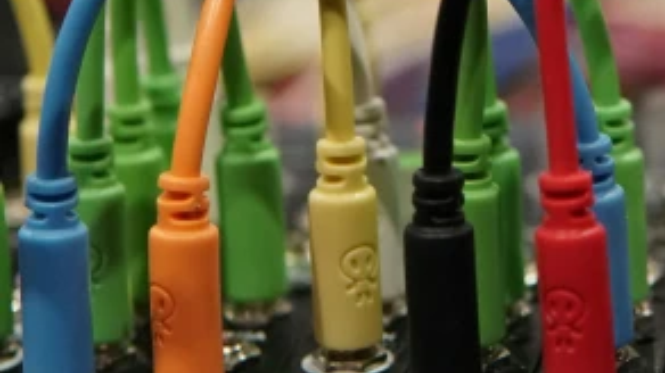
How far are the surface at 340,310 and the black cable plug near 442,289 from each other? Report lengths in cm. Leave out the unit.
2
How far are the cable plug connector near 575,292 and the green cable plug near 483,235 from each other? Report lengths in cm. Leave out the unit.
2
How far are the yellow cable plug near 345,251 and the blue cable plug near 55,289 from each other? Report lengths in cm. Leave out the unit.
3
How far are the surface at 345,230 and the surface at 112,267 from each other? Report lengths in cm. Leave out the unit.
3
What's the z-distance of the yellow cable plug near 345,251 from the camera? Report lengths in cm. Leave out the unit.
36
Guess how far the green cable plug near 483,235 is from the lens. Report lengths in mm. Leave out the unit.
362
